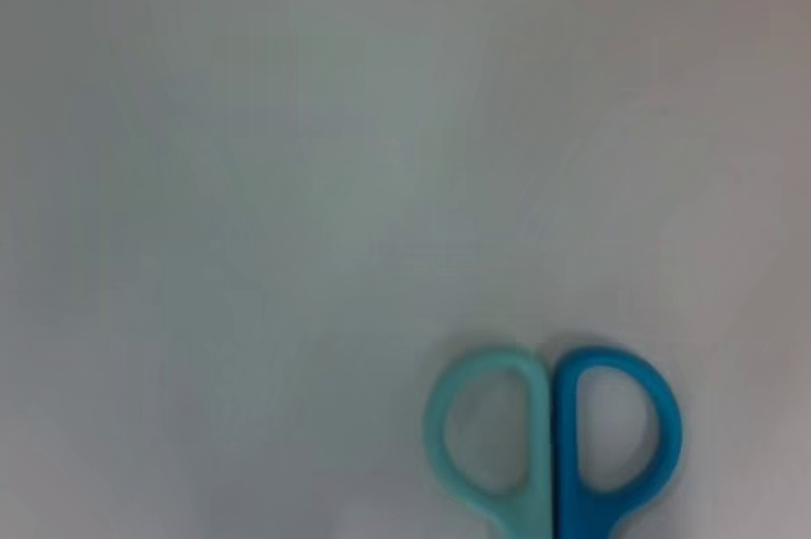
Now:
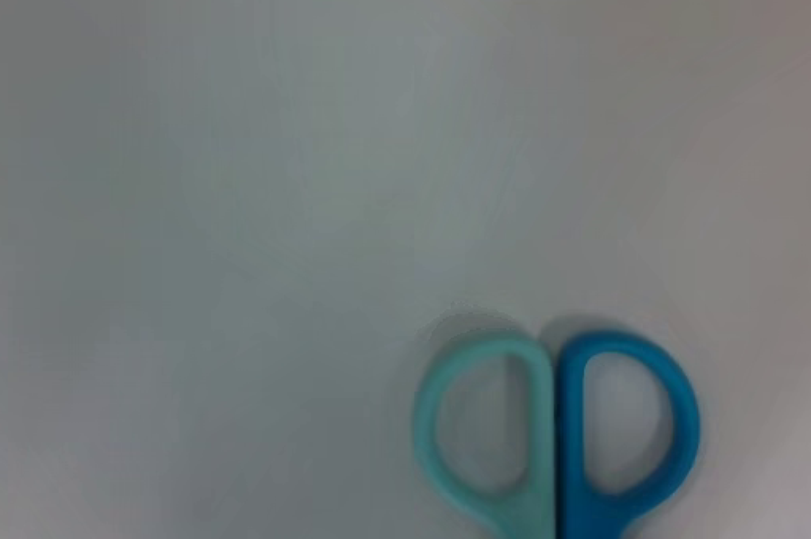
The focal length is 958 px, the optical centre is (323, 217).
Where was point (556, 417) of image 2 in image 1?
[552, 425]
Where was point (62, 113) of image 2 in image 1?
[109, 154]
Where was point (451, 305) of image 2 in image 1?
[457, 324]
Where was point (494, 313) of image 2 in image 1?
[496, 331]
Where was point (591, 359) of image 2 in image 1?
[583, 372]
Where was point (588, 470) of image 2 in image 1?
[581, 471]
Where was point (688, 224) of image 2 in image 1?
[670, 250]
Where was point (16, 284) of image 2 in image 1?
[69, 306]
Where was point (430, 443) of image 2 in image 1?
[439, 448]
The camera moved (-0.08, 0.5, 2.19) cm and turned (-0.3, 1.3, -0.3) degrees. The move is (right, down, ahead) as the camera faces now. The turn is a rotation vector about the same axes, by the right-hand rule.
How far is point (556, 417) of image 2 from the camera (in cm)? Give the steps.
In image 1: (552, 425)
Lens distortion: small
With the camera's turn undone = (552, 425) rotated by (0.3, -1.3, 0.3) degrees = (528, 420)
Shift in x = 528 - 556 = -28 px
Pixels from centre = 528 - 323 = 205 px
Depth = (focal length · move right - pixels from centre · move ahead) / shift = (958 · (-0.08) - 205 · 2.19) / (-28) = (-76.64 - 448.95) / (-28) = -525.59 / (-28) = 18.8 cm
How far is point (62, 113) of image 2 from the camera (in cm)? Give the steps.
In image 1: (109, 154)
Lens distortion: small
With the camera's turn undone = (109, 154) rotated by (0.3, -1.3, 0.3) degrees = (86, 147)
Shift in y = 147 - 113 = 34 px
Pixels from centre = 147 - 217 = -70 px
Depth = (focal length · move down - pixels from centre · move ahead) / shift = (958 · 0.5 - (-70) · 2.19) / 34 = (479 - (-153.3)) / 34 = 632.3 / 34 = 18.6 cm
